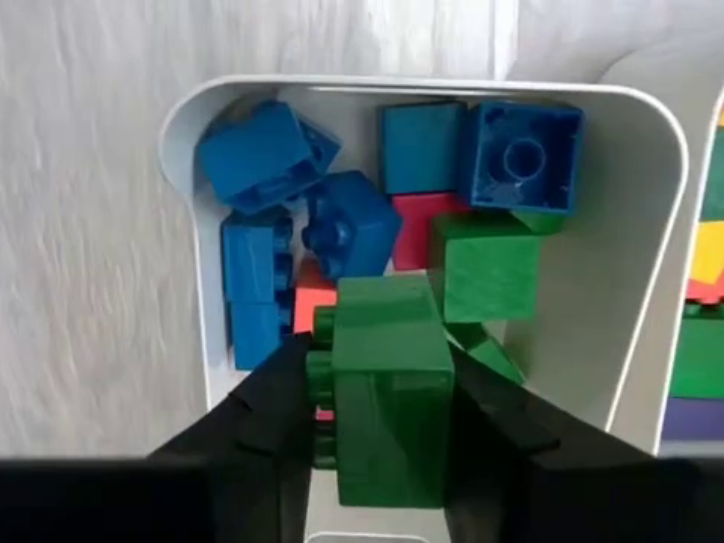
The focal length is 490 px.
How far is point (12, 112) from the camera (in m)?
0.207
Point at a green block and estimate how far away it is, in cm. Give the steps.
Location: (486, 248)
Opposite edges: (430, 267), (537, 267)
Apparent size = 537 - 430 = 107 px
Physical size ~ 3.5 cm
Distance = focal length * physical size / apparent size = 490 * 3.5 / 107 = 16.0 cm
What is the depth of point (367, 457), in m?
0.083
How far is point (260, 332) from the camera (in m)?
0.199
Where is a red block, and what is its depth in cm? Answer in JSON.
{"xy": [418, 205], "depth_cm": 17.8}
